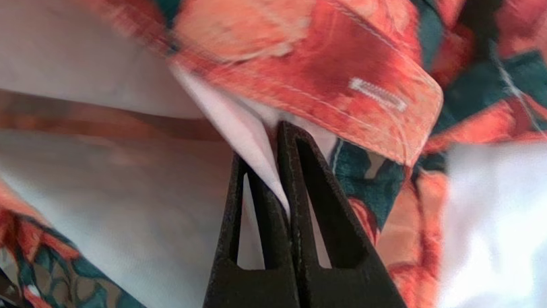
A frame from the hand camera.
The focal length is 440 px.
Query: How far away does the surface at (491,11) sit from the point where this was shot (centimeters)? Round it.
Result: 20
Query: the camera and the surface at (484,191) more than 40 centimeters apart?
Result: No
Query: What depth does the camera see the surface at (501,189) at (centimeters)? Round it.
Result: 20
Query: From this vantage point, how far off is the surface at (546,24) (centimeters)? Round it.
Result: 19
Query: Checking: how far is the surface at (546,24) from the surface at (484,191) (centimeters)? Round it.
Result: 8
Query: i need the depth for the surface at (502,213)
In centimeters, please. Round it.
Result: 20
